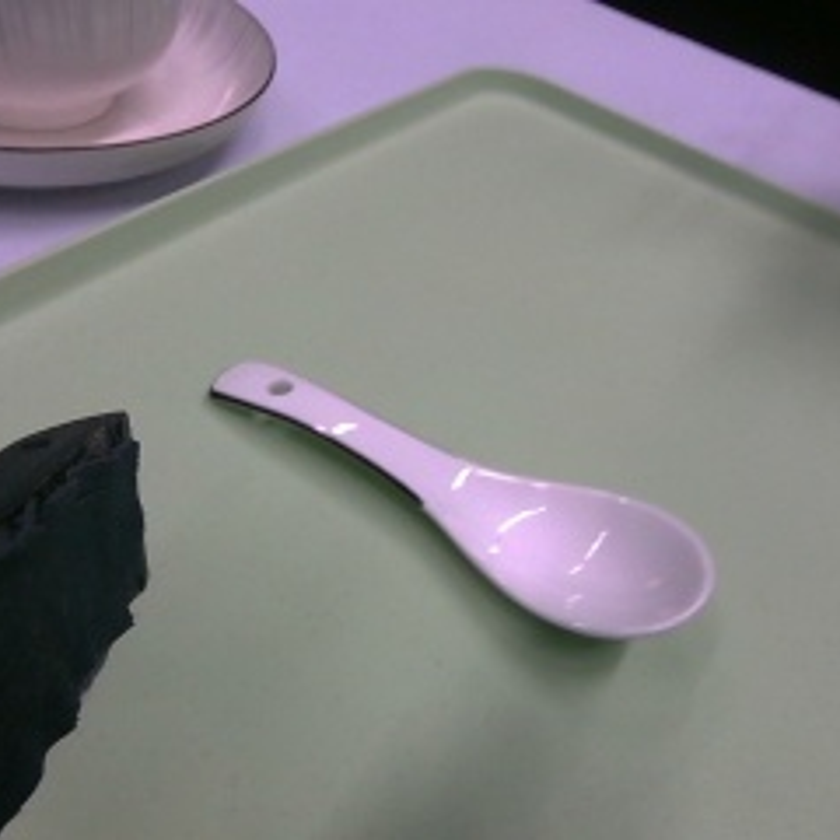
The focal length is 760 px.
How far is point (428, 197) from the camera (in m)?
0.303
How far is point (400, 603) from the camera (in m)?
0.176
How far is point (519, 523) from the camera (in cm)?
18.6
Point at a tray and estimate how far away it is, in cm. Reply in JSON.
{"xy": [621, 323], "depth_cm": 27.1}
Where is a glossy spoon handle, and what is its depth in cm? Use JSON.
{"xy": [260, 386], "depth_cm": 20.3}
